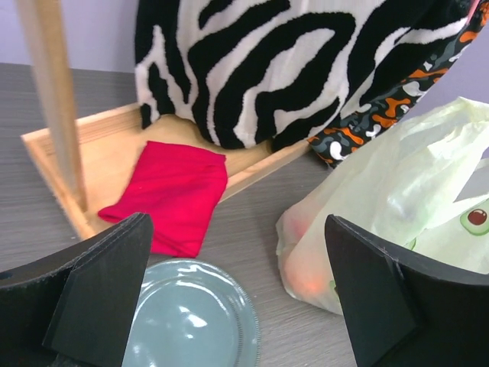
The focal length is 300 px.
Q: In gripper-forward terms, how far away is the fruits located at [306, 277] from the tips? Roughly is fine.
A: 10 cm ahead.
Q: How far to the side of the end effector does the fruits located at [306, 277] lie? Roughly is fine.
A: For the fruits located at [306, 277]: 9 cm right.
